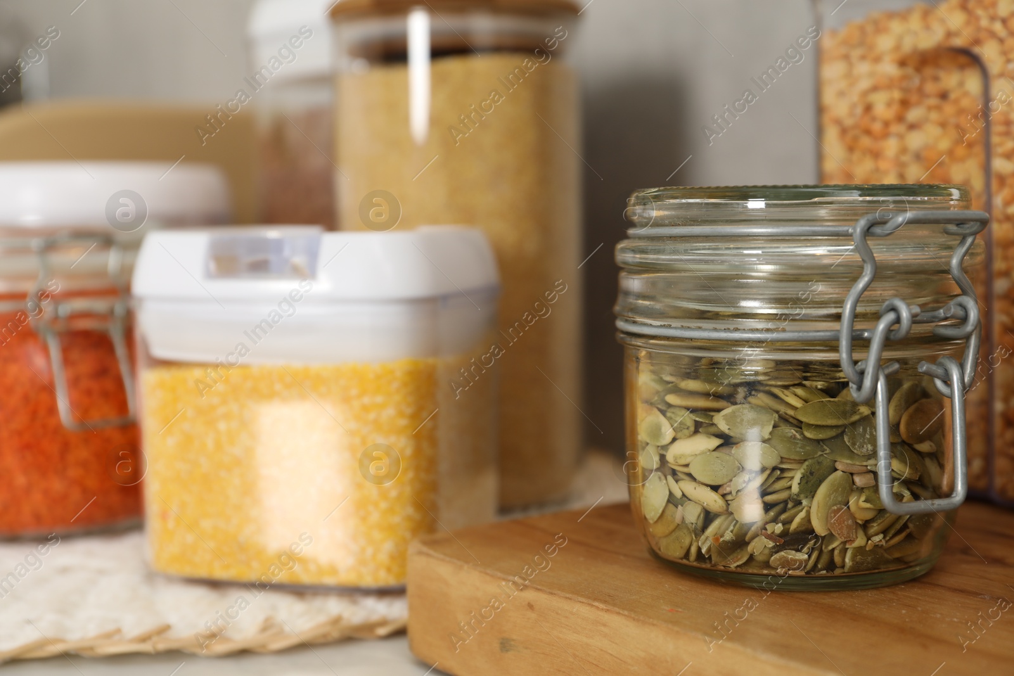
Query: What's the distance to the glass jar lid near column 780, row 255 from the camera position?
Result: Roughly 15.8 in
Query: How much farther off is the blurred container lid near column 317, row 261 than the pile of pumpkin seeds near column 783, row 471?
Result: Roughly 3.3 in
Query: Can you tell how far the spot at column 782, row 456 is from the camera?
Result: Roughly 15.5 in
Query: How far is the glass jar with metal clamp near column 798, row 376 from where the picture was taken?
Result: Roughly 15.7 in
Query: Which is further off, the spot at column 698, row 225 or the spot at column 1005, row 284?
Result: The spot at column 1005, row 284
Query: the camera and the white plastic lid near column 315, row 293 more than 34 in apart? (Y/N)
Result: N
